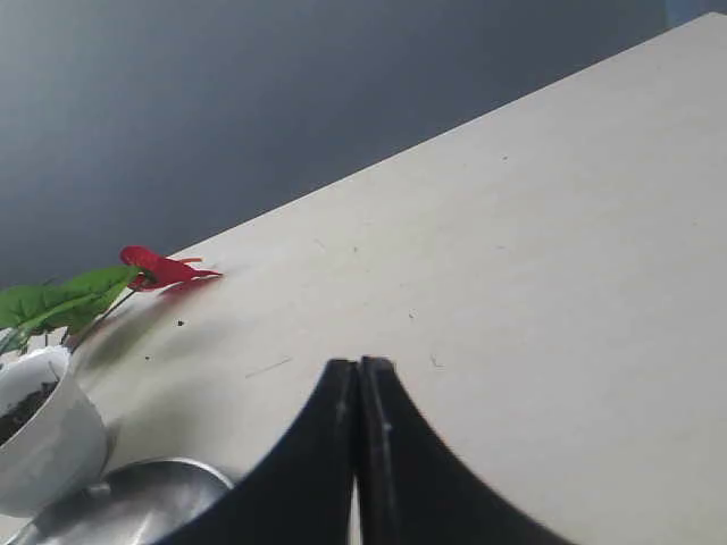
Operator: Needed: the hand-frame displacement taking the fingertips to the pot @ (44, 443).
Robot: Should be 0.215 meters to the left, 0.189 meters down and 0.219 meters forward.
